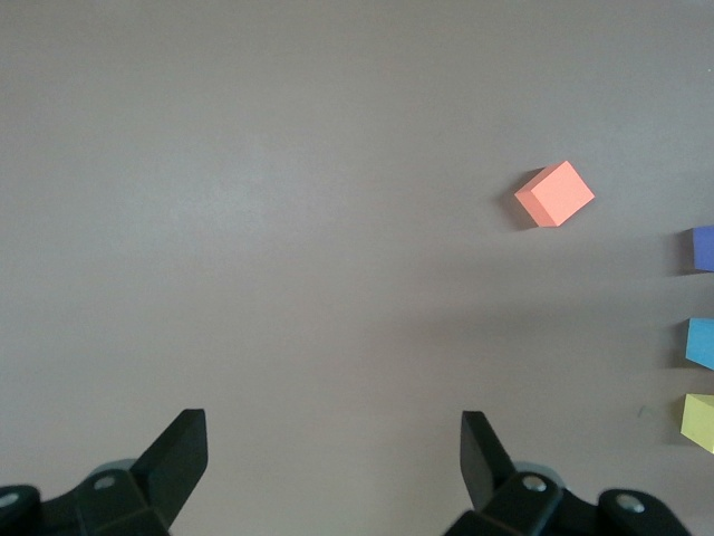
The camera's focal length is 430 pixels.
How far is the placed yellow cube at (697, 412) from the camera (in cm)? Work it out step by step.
True size: about 6.7 cm
Endpoints: (697, 394), (697, 442)
Size in pixels = 442 - 394 = 48 px
Distance = focal length * true size / size in pixels = 430 * 6.7 / 48 = 60.0 cm
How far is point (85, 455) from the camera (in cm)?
67.2
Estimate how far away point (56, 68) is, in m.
0.609
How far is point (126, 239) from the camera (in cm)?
63.3
